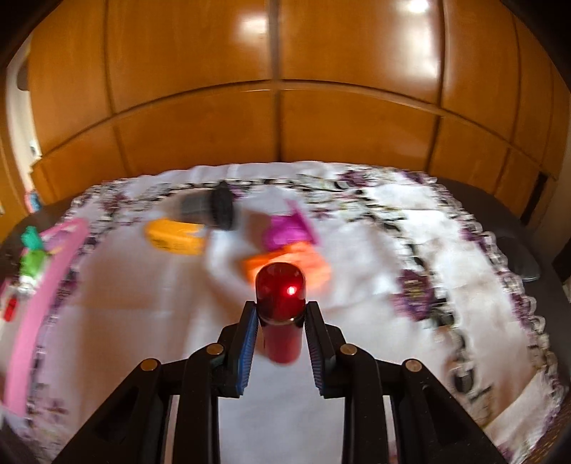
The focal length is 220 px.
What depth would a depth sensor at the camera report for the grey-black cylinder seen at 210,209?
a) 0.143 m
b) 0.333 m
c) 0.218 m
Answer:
c
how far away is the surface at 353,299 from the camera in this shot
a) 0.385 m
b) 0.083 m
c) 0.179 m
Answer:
c
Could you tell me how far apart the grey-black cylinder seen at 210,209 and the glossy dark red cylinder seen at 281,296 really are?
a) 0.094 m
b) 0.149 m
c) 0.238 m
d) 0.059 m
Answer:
b
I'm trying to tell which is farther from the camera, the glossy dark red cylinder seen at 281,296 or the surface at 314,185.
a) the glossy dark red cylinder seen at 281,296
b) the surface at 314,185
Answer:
b
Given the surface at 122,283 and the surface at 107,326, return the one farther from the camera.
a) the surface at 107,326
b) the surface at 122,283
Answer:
b
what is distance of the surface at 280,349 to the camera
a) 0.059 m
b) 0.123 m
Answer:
b
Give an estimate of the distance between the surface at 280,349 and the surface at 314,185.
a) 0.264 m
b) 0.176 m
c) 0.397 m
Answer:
a
